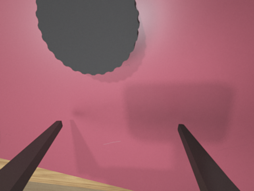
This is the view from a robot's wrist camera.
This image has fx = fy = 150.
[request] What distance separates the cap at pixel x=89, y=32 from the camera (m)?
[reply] 0.075 m.
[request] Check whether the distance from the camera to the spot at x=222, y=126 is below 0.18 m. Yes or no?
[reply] Yes.
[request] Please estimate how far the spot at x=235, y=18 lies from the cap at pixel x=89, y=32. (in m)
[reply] 0.083 m.
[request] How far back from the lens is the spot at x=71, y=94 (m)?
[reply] 0.120 m.
